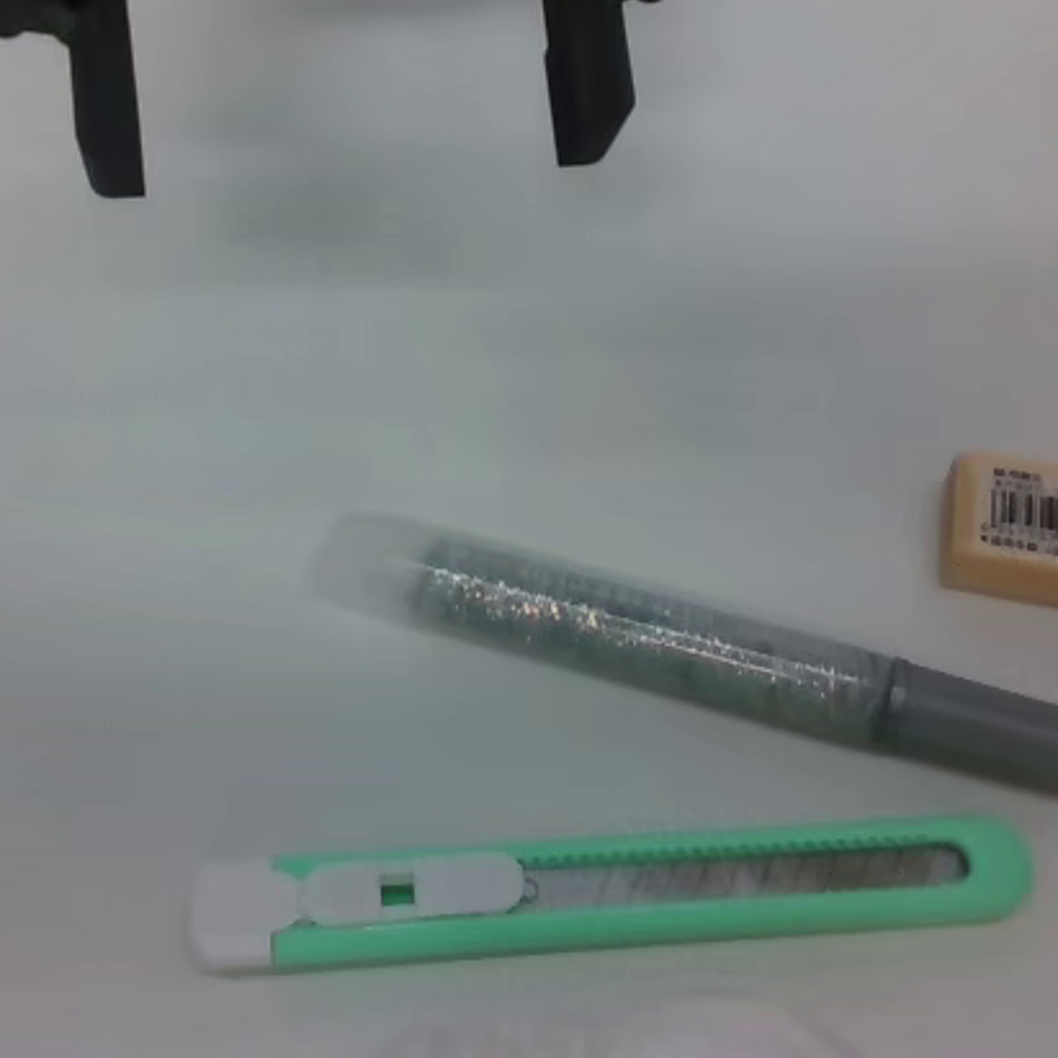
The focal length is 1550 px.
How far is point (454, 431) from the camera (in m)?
0.298
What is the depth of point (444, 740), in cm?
26.2
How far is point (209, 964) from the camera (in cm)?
23.9
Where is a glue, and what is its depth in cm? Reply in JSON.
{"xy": [688, 652], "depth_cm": 25.9}
